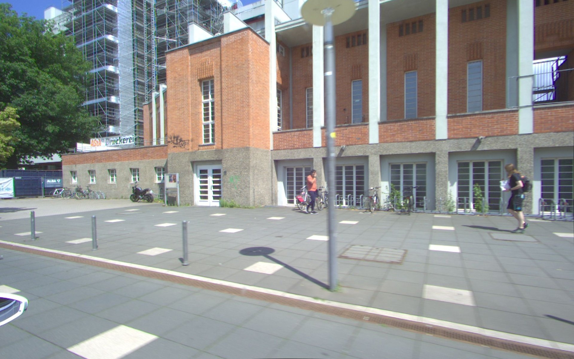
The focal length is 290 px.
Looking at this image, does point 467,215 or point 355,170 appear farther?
point 355,170

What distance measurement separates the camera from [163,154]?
22.3 m

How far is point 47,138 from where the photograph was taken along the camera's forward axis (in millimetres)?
31986

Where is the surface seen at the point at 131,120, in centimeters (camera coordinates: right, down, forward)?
(-2536, -1009, 4792)

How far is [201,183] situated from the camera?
1733 centimetres

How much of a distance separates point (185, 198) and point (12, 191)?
21.5 metres

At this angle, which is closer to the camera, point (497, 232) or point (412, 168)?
point (497, 232)

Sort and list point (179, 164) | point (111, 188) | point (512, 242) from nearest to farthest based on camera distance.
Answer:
point (512, 242) → point (179, 164) → point (111, 188)

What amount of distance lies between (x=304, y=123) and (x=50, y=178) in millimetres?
27900

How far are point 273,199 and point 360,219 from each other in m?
6.92

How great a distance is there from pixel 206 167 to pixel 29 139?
2628 cm

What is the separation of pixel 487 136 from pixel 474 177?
187cm

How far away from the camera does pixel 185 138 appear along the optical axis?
1731 centimetres

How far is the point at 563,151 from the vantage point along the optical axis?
1151 cm

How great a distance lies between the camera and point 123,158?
2460 cm

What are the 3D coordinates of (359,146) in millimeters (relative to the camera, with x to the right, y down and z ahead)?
(3616, -1849, 14679)

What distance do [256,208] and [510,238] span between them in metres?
10.7

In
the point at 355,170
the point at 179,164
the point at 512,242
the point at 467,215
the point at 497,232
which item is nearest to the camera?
the point at 512,242

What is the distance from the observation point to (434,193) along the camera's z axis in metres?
13.6

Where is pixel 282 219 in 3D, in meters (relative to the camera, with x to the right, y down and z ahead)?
(-0.17, 1.29, 11.49)

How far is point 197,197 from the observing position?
17.3 metres

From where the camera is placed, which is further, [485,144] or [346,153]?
[346,153]

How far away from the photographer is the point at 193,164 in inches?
681
